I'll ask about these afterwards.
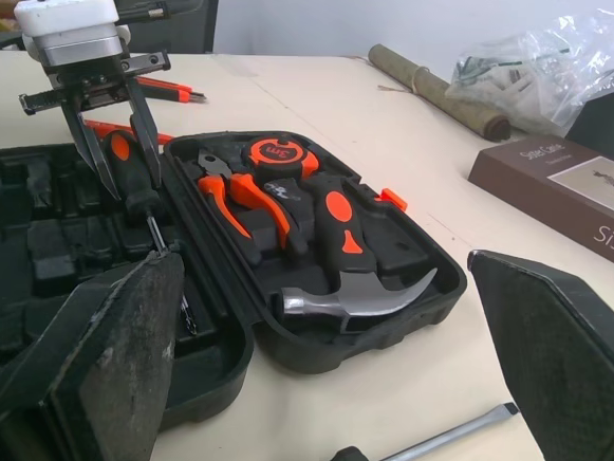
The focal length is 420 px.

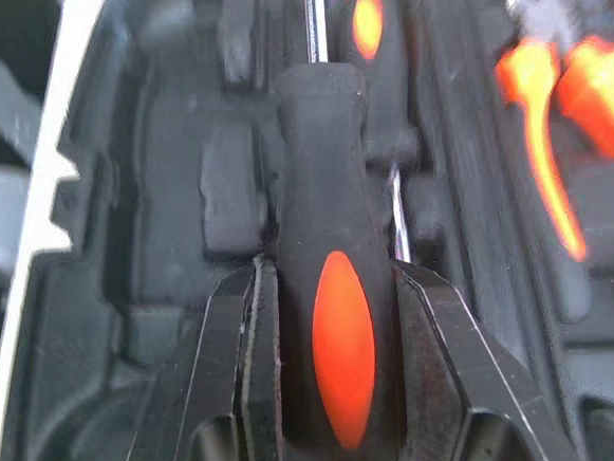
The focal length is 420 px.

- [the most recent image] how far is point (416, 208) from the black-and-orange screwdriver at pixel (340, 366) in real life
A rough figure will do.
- 3 in
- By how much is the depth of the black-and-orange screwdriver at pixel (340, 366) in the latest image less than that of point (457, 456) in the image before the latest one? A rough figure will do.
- 5 in
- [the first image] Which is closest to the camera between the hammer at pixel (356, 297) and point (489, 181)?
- the hammer at pixel (356, 297)
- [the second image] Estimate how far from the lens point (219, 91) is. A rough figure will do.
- 7 in
